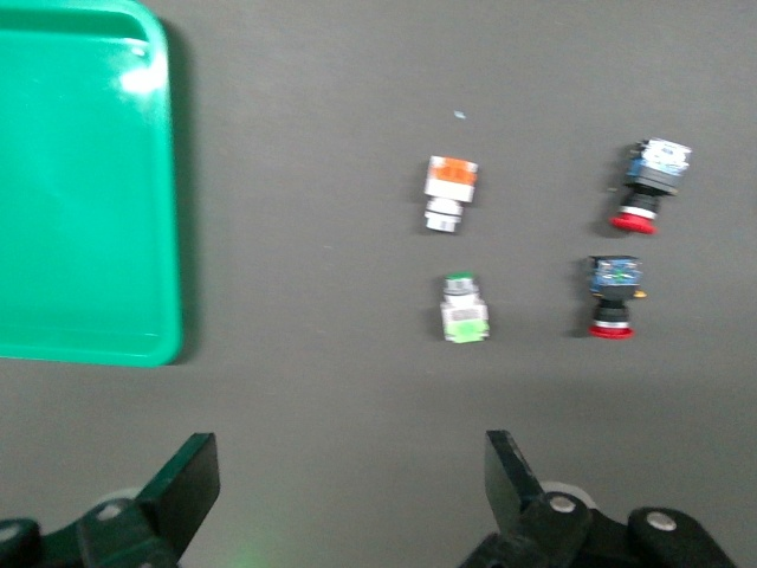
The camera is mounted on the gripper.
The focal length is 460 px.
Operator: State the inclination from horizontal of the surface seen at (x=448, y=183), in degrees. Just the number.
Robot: 1
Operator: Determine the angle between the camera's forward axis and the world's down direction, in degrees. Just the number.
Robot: 13
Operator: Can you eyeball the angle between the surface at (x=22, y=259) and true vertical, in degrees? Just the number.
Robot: 90
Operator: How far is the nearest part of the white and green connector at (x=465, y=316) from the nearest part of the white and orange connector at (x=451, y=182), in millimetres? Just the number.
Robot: 38
